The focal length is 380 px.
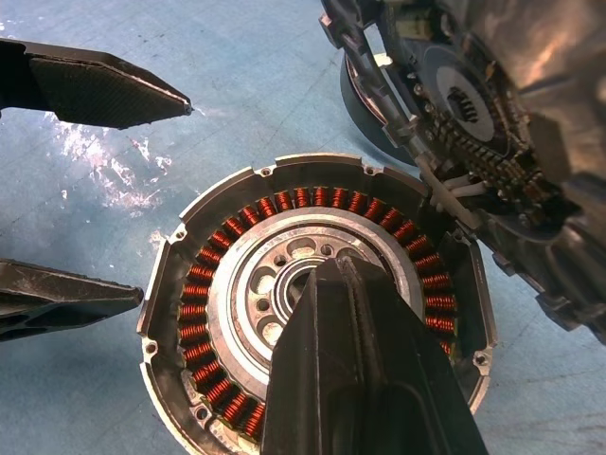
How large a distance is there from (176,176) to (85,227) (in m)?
0.044

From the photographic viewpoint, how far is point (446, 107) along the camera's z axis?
7.5 cm

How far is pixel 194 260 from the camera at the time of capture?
119 millimetres

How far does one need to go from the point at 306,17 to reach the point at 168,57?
82 millimetres

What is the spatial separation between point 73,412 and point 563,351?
0.522 ft

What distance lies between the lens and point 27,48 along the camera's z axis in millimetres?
120

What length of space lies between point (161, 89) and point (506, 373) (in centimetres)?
14.7

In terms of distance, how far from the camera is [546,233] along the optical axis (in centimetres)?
6.4

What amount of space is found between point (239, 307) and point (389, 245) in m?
0.047

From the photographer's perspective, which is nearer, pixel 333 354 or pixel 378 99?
pixel 333 354

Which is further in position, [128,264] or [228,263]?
[128,264]

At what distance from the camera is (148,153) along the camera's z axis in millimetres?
178

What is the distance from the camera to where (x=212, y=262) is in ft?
0.384

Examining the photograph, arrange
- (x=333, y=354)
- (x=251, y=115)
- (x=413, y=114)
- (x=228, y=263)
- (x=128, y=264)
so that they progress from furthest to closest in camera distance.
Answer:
(x=251, y=115) → (x=128, y=264) → (x=228, y=263) → (x=413, y=114) → (x=333, y=354)

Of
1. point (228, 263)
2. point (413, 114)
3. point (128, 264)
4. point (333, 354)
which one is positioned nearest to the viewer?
point (333, 354)

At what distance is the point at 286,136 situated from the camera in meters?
0.173

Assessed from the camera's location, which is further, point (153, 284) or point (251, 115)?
point (251, 115)

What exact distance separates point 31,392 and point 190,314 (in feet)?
0.232

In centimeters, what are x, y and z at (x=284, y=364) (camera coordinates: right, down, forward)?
(-0.2, 2.4, 6.6)

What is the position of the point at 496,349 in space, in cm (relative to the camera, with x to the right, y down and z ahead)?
(6.3, 3.9, 11.8)

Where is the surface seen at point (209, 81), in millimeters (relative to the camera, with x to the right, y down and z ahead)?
(-47, -78, 197)

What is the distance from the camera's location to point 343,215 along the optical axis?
0.117m

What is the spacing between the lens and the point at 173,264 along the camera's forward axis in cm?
11.4
